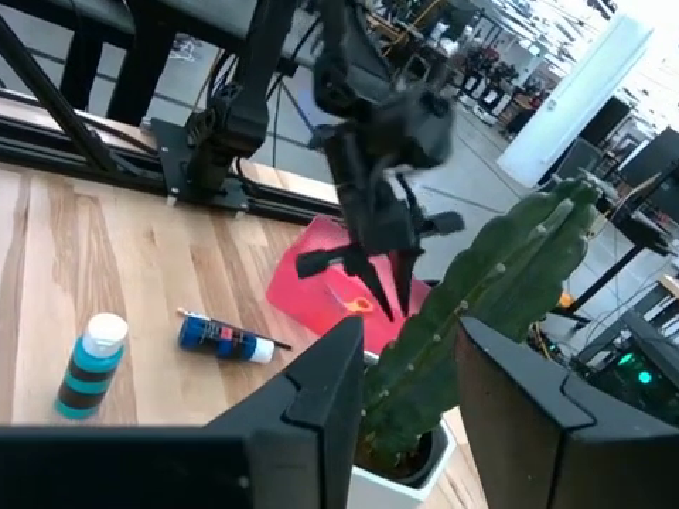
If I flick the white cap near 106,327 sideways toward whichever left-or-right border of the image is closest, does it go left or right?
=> left
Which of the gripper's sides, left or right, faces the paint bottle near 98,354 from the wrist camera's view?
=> left
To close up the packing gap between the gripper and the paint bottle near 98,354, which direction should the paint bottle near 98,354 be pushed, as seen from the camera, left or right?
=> right
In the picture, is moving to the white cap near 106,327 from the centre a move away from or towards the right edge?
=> away from
